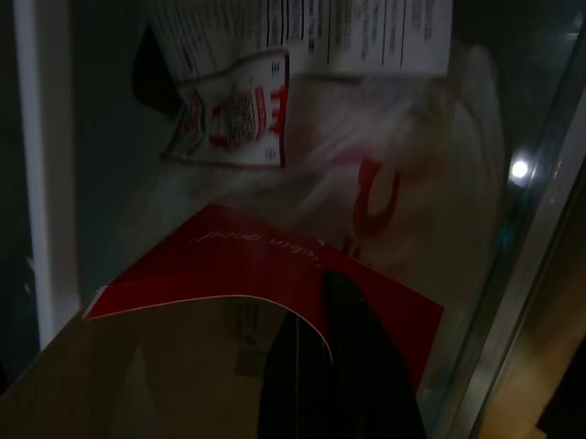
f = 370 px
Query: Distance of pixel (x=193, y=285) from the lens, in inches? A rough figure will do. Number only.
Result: 3
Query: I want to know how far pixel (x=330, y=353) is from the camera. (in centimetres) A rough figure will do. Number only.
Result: 7
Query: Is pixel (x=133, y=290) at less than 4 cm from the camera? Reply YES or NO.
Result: NO.
